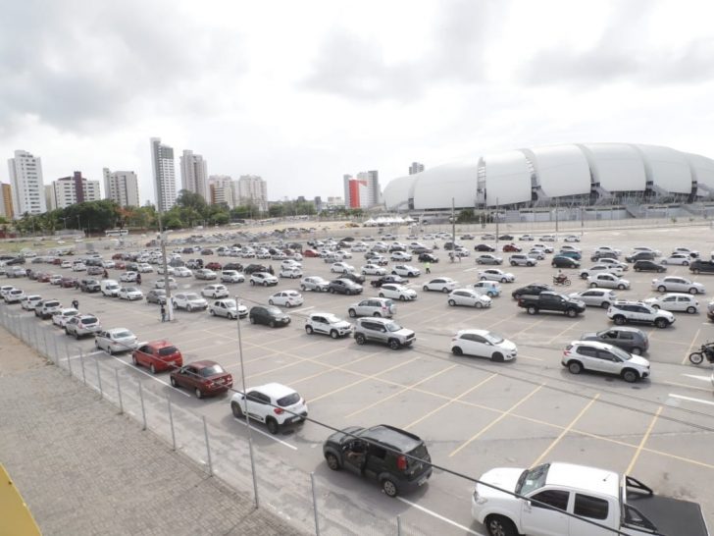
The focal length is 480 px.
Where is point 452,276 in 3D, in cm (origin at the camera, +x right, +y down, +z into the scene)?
(1029, 90, 5159)

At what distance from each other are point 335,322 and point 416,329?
5.16m

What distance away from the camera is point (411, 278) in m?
50.7

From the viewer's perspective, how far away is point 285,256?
7675 centimetres

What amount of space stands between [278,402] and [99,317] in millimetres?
29594

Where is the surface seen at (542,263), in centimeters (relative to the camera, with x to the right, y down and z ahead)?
(2251, -53, 5809)

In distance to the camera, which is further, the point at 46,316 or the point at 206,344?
the point at 46,316

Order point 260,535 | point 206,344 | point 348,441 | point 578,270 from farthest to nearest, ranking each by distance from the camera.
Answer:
point 578,270 > point 206,344 > point 348,441 > point 260,535

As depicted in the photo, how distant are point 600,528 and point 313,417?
9.94 meters

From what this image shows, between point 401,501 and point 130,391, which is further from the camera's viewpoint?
point 130,391

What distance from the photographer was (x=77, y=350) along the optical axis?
2789cm

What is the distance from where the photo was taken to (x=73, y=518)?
429 inches

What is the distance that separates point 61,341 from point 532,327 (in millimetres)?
29609

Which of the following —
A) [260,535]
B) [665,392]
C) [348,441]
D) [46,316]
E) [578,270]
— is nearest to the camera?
[260,535]

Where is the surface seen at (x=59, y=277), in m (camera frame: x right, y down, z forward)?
(-38.23, 1.20, 61.59)

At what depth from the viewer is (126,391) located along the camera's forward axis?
20234 mm

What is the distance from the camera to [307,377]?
824 inches

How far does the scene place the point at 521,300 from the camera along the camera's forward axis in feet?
108

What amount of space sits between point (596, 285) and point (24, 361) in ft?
135

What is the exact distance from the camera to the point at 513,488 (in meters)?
10.0

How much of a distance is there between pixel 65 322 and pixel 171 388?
18399mm

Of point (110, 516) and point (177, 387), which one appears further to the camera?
point (177, 387)

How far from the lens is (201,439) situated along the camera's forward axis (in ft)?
49.8
